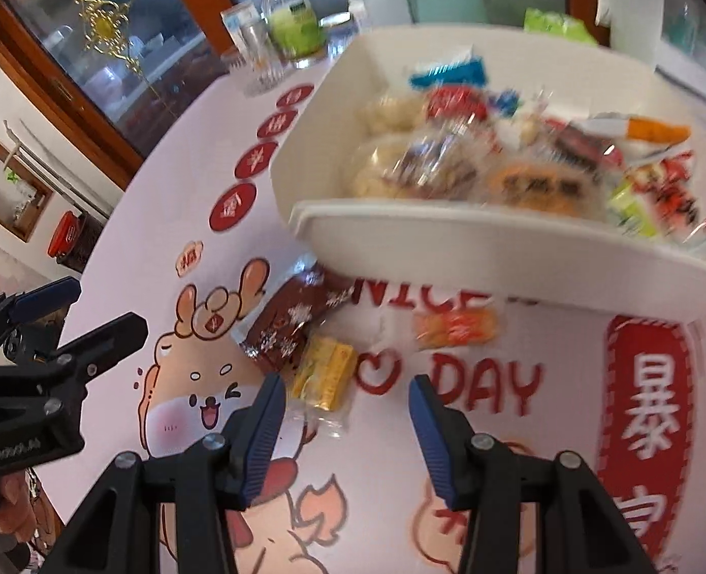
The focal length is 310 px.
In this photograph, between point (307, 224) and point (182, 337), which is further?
point (182, 337)

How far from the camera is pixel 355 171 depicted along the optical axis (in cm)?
22.0

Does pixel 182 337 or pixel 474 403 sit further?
pixel 182 337

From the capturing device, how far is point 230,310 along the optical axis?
0.23 meters

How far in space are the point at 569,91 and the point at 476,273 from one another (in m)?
0.25

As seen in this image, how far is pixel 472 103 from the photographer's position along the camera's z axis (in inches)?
7.35

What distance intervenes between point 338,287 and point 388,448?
0.11 metres

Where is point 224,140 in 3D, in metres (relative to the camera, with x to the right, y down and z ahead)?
(-0.172, -0.200, 0.362)

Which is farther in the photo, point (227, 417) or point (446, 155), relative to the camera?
point (227, 417)

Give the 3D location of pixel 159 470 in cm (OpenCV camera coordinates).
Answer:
(-5.3, 5.0, 6.1)

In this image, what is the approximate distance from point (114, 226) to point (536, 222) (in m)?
0.53

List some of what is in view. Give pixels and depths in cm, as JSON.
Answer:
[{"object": "white bin", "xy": [498, 251], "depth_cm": 13.1}, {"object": "yellow packet", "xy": [325, 370], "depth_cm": 17.2}]

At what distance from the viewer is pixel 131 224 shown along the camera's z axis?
1.159 ft

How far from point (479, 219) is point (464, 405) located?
10.6 centimetres

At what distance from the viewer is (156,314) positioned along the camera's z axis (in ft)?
0.84

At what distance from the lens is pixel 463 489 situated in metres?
0.06

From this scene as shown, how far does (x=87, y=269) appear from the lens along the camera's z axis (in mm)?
357

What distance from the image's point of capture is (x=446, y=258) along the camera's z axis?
15.1 cm
